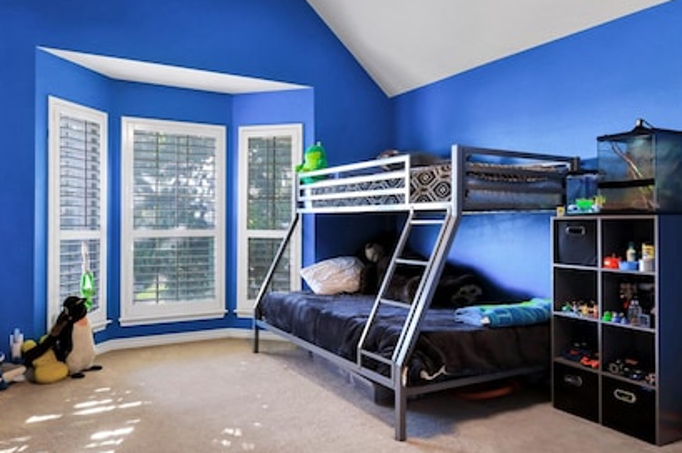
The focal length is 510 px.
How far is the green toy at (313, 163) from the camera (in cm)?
438.3
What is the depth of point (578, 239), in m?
3.011
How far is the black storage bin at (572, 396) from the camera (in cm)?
291.8
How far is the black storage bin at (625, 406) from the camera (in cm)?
263.5
